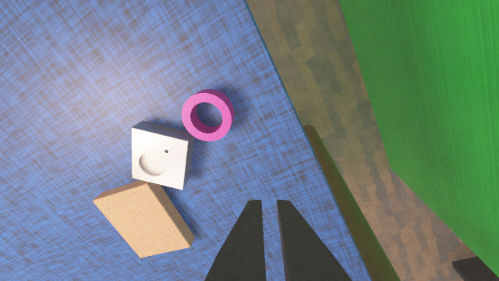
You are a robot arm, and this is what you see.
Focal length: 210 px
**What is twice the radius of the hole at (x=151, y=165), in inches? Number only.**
1.2

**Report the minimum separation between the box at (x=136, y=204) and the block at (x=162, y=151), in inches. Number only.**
0.3

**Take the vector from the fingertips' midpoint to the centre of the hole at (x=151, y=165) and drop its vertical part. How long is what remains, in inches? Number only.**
5.1

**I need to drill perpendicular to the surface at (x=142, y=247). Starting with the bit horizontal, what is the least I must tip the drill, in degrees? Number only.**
90

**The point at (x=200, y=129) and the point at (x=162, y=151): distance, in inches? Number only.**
1.9

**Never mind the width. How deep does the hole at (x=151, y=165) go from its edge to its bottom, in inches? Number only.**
0.2

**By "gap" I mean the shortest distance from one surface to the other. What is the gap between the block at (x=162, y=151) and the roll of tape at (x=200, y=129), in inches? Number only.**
0.3

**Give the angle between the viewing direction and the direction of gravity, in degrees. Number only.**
25

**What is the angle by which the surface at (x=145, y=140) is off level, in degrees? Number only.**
0

